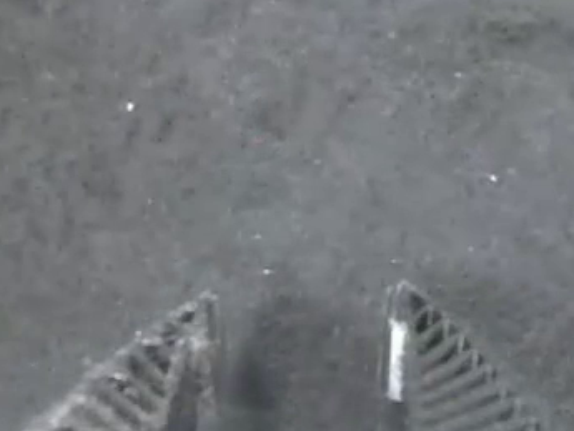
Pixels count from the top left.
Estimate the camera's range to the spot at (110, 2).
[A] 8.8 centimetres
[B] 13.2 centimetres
[B] 13.2 centimetres
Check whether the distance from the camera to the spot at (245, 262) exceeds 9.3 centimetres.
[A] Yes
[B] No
[A] Yes
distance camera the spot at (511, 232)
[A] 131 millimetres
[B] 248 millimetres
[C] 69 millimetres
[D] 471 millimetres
[A] 131 millimetres
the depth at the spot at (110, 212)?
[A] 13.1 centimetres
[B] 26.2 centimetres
[A] 13.1 centimetres
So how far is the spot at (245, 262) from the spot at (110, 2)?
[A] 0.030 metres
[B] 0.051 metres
[B] 0.051 metres
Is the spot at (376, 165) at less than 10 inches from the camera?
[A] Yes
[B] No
[A] Yes
